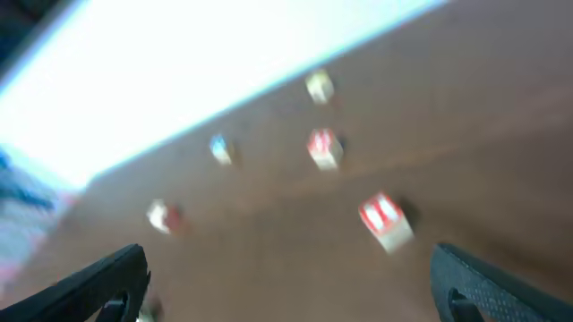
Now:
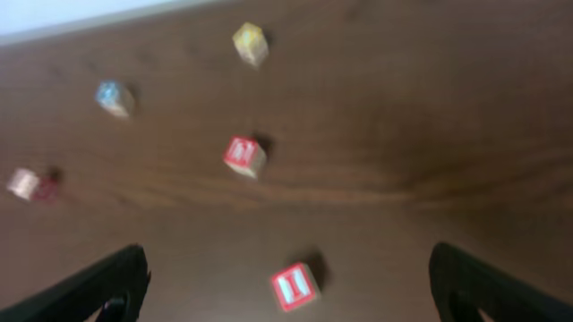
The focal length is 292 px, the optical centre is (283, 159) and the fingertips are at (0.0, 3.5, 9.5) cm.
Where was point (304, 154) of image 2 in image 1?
[374, 138]
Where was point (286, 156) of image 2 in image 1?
[359, 144]
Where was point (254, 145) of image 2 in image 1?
[330, 135]
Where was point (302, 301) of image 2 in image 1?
[390, 226]
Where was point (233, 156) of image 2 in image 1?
[314, 146]
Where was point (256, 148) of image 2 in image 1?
[332, 137]
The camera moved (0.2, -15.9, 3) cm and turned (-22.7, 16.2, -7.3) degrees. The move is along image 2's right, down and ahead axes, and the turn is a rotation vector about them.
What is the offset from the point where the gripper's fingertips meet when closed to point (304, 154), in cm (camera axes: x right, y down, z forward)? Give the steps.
Match in image 1: (374, 138)
Lens distortion: small
Without the rotation = (374, 138) rotated by (22.7, -16.2, 7.3) degrees = (302, 23)
Shift in y = 23 − 154 = -131 px
Pixels from centre = 23 − 159 = -136 px
Depth = (focal length × move down − pixels from centre × move ahead) ÷ shift = (292 × (-15.9) − (-136) × 3) ÷ (-131) = (-4642.8 − (-408)) ÷ (-131) = -4234.8 ÷ (-131) = 32.3 cm
Right of the camera = (x − centre x) × depth ÷ focal length = (304 − 283) × 32.3 ÷ 292 = 2.3 cm
Down from the camera = (y − centre y) × depth ÷ focal length = (154 − 159) × 32.3 ÷ 292 = -0.6 cm
From the fingertips = (right, down, depth) − fingertips = (2.3, -0.6, 32.3) − (0.0, 3.5, 9.5) = (2.3, -4.1, 22.8) cm
If I closed now, would that point be between the fingertips? no
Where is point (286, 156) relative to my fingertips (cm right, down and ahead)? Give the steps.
Match in image 1: (359, 144)
Lens distortion: small
Without the rotation = (359, 144) rotated by (22.7, -16.2, 7.3) degrees = (286, 27)
Shift in y = 27 − 156 = -129 px
Pixels from centre = 27 − 159 = -132 px
Depth = (focal length × move down − pixels from centre × move ahead) ÷ shift = (292 × (-15.9) − (-132) × 3) ÷ (-129) = (-4642.8 − (-396)) ÷ (-129) = -4246.8 ÷ (-129) = 32.9 cm
Right of the camera = (x − centre x) × depth ÷ focal length = (286 − 283) × 32.9 ÷ 292 = 0.3 cm
Down from the camera = (y − centre y) × depth ÷ focal length = (156 − 159) × 32.9 ÷ 292 = -0.3 cm
From the fingertips = (right, down, depth) − fingertips = (0.3, -0.3, 32.9) − (0.0, 3.5, 9.5) = (0.3, -3.8, 23.4) cm
If I closed now, would that point be between the fingertips? no
